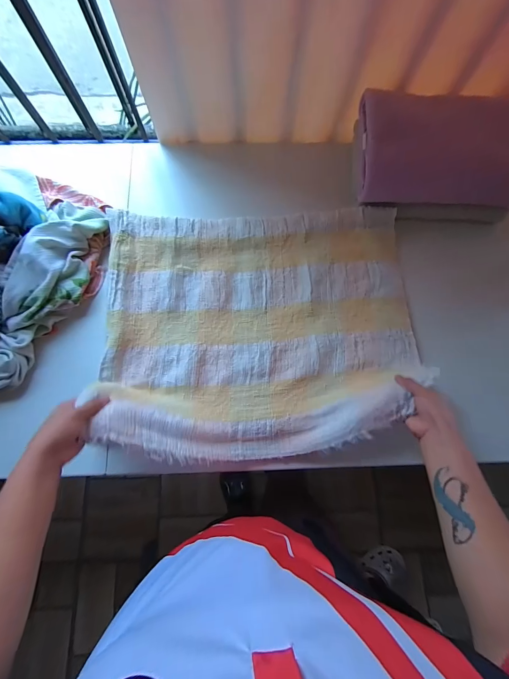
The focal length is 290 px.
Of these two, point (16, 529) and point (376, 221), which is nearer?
point (16, 529)

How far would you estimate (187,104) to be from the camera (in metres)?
0.62

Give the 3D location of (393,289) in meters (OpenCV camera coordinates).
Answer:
(0.294, -0.106, 0.610)

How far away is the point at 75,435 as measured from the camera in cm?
42.4

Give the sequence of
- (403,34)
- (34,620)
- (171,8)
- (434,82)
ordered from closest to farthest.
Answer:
1. (171,8)
2. (403,34)
3. (434,82)
4. (34,620)

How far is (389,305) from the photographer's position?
60.3 cm

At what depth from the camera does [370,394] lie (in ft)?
1.68

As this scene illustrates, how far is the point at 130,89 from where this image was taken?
0.61 m

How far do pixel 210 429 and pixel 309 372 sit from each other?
21.1 cm

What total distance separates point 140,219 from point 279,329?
1.261 ft

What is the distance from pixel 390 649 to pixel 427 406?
320mm

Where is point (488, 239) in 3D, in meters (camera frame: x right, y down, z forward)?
(0.538, -0.230, 0.664)

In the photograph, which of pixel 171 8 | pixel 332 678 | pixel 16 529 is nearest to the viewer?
pixel 332 678

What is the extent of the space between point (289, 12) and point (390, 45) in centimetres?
20.3

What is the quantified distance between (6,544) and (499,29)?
1.07 meters

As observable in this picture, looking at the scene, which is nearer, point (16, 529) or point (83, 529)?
point (16, 529)

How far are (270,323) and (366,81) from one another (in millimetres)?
534

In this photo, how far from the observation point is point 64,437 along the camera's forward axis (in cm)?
40.8

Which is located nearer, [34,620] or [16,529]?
[16,529]

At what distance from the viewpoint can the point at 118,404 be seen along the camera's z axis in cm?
47.0

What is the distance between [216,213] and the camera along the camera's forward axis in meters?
0.85

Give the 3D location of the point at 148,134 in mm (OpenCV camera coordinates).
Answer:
(-268, -520, 732)

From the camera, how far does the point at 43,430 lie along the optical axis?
0.39 m
